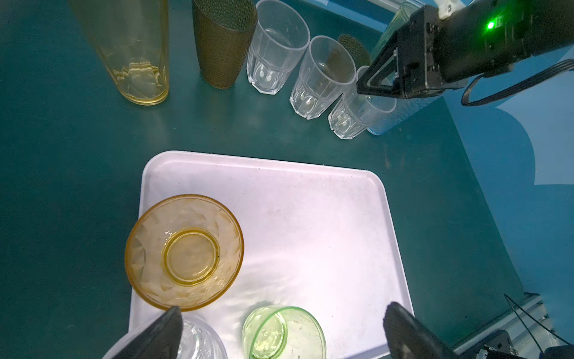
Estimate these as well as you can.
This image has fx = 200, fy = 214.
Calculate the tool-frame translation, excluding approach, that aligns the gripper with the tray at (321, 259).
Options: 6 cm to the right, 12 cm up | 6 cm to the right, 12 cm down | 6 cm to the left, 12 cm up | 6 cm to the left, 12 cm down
6 cm to the right, 12 cm down
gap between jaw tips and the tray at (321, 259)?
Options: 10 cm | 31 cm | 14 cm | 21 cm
21 cm
